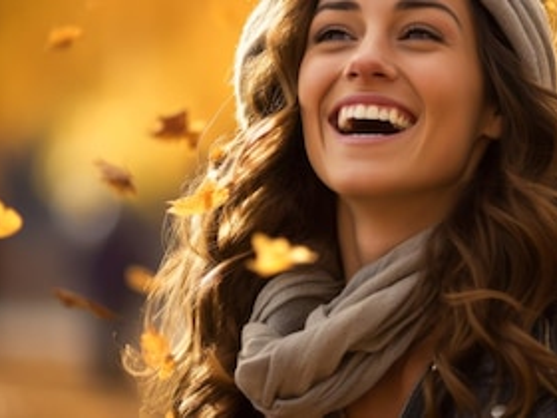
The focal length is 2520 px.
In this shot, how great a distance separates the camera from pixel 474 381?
4.15 m

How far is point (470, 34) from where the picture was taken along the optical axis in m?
4.40

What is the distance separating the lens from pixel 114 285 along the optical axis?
21.0m

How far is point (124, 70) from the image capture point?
11.6m

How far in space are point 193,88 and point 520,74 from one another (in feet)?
21.1

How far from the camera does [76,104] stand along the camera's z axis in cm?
1246

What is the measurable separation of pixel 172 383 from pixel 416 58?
86cm

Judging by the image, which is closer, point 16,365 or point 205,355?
point 205,355

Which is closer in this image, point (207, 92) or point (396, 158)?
point (396, 158)

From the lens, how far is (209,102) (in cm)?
1069

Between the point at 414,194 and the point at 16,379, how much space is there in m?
18.5

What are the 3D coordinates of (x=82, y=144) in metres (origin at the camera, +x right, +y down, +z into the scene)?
(-1.00, -0.33, 12.93)

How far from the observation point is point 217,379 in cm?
455

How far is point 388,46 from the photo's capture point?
4.34 m

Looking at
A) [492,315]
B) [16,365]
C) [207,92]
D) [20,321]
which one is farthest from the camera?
[20,321]

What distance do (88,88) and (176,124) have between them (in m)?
6.56

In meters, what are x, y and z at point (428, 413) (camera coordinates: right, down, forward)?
(0.25, 0.34, 4.14)

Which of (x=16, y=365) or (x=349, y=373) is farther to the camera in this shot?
(x=16, y=365)

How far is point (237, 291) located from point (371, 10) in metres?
0.61

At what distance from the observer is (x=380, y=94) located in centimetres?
430

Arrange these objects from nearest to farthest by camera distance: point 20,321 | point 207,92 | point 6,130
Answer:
point 207,92
point 6,130
point 20,321

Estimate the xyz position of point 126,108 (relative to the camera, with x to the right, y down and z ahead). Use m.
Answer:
(-0.71, -0.47, 11.83)

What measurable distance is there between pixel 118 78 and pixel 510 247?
7.56 metres
